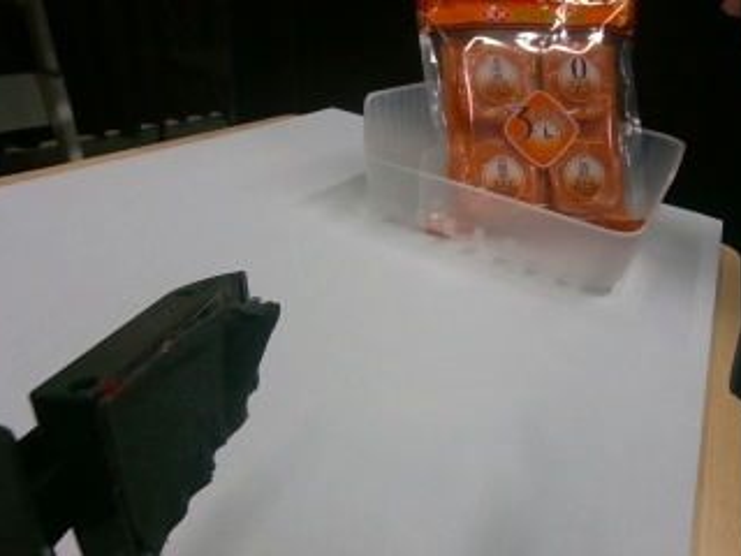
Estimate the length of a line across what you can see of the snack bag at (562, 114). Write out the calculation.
True span ≈ 15.4 cm
Edges: (439, 118), (636, 112)
Apparent span = sqrt((636 - 439)^2 + (118 - 112)^2) = 197 px
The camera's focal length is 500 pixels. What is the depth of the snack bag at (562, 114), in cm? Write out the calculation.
Depth = focal length * true span / apparent span = 500 * 15.4 / 197 = 39.1 cm
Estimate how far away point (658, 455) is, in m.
0.24
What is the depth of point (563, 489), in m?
0.22
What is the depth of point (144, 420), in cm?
6.3
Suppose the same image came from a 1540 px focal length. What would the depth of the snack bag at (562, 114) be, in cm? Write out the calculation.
Depth = focal length * true span / apparent span = 1540 * 15.4 / 197 = 120.4 cm
